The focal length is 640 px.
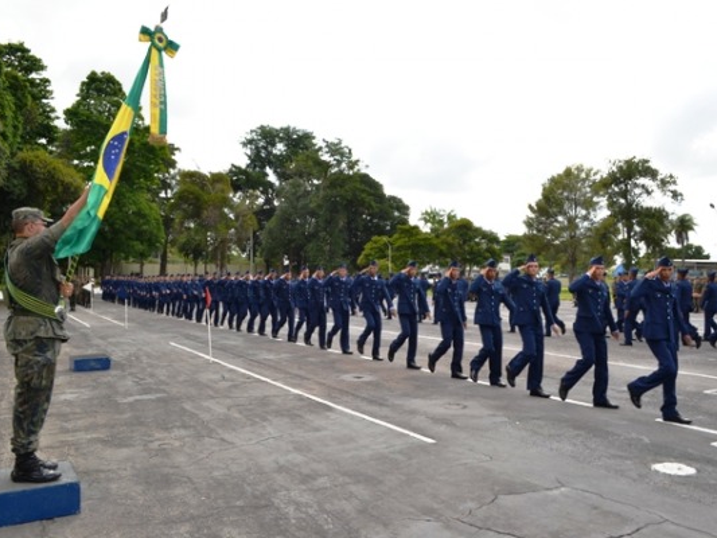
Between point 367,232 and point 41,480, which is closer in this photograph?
point 41,480

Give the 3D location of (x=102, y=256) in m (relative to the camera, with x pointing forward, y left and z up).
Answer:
(53.79, 21.19, 1.06)

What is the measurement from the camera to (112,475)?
573cm

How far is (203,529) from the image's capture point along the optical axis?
446 centimetres

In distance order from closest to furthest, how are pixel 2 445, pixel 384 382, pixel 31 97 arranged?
pixel 2 445
pixel 384 382
pixel 31 97

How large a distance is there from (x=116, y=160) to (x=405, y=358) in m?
9.10

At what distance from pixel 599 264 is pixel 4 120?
33265 millimetres

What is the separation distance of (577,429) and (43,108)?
5250 centimetres

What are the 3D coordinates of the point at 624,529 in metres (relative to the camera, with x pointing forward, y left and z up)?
(4.33, -1.81, -1.76)

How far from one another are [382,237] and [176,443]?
58052 millimetres

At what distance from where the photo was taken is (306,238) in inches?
2657

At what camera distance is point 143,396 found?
9.57m

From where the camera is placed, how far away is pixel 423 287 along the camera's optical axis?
84.3 ft

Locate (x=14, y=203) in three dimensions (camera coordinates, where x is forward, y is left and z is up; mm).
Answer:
(37234, 19718, 3738)

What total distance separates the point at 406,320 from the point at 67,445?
6.99m

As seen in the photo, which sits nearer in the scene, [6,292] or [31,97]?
[6,292]

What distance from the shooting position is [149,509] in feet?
16.0

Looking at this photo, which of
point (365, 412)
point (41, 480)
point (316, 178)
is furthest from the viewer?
point (316, 178)

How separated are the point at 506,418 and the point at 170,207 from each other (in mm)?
65438

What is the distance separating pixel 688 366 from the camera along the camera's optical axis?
12504mm

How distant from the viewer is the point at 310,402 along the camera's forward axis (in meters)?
8.80

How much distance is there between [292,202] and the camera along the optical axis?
67008mm
